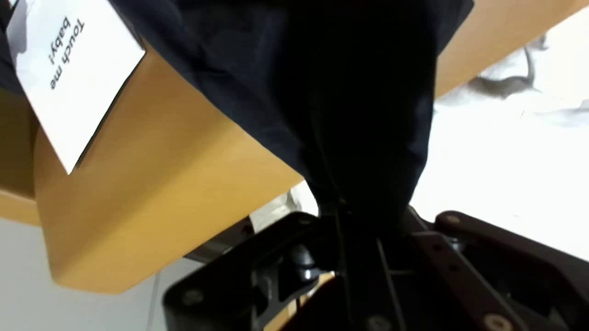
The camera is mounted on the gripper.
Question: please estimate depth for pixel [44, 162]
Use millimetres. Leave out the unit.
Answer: 612

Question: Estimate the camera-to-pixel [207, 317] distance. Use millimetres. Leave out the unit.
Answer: 82

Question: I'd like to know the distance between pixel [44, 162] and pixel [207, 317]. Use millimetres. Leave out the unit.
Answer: 688

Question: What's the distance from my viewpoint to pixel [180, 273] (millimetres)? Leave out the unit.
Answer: 2143

